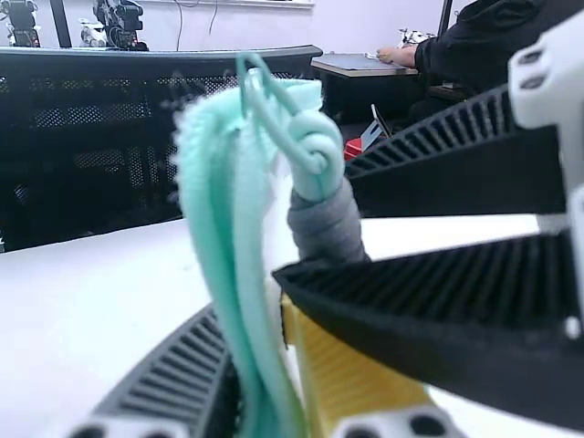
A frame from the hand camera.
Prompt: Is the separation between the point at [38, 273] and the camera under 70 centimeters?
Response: yep

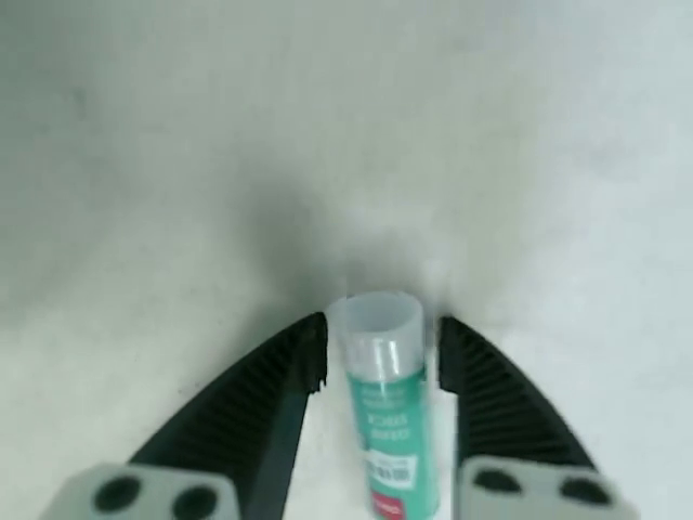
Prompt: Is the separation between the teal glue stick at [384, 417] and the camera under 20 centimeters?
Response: yep

